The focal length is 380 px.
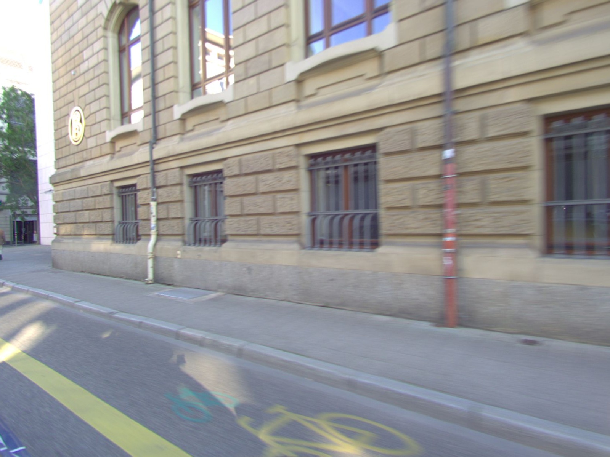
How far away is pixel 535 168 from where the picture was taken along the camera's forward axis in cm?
457

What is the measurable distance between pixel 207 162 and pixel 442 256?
17.4 ft

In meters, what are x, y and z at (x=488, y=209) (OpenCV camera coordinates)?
(2.27, -0.23, 4.81)

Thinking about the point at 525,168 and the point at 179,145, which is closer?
the point at 525,168

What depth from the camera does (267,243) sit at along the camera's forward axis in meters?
7.08

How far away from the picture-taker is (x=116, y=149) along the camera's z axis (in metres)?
10.9

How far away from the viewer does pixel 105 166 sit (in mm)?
10773

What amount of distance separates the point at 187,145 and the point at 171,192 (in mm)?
1232

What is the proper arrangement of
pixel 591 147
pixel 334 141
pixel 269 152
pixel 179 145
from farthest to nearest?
pixel 179 145
pixel 269 152
pixel 334 141
pixel 591 147

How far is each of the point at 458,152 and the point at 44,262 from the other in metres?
16.2

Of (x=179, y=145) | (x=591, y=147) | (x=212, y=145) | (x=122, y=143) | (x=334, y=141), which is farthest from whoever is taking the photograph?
(x=122, y=143)

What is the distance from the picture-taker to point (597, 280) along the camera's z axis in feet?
13.6

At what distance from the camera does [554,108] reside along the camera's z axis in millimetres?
4503

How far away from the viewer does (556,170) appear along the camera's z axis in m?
4.68

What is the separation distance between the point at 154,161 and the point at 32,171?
3135 centimetres

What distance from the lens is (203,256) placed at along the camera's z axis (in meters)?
8.11

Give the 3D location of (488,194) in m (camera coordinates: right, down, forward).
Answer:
(2.27, -0.41, 4.83)

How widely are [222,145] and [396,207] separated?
13.0 feet

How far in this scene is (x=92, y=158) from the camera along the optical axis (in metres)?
11.6

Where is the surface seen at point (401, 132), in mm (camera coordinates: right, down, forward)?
(1362, -1328, 5472)

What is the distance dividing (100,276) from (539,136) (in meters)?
10.9

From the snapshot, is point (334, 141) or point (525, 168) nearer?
point (525, 168)

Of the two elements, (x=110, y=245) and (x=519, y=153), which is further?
(x=110, y=245)
